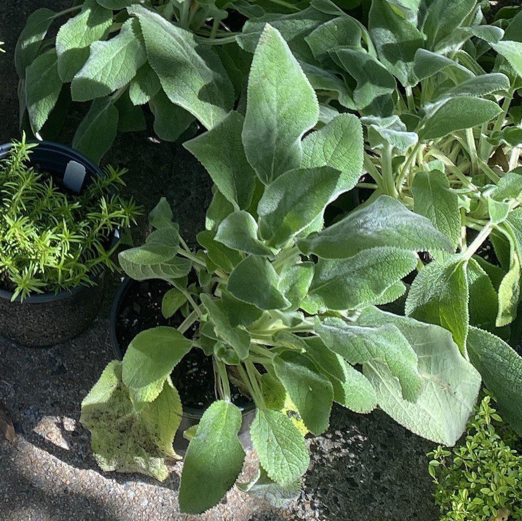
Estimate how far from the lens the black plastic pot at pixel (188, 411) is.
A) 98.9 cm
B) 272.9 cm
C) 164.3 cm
A) 98.9 cm
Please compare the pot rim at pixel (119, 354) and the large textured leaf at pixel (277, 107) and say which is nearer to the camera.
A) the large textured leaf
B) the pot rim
A) the large textured leaf
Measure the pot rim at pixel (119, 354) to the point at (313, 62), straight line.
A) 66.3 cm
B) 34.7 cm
B) 34.7 cm
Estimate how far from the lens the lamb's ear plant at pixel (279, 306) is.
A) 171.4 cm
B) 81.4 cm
B) 81.4 cm
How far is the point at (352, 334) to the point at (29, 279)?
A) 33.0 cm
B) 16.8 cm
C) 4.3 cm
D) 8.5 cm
A) 33.0 cm
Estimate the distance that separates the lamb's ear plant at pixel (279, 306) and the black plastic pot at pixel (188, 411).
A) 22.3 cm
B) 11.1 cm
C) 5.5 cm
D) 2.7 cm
A) 22.3 cm
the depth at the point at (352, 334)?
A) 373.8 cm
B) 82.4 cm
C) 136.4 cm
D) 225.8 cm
B) 82.4 cm
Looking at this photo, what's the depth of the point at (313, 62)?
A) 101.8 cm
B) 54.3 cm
A) 101.8 cm
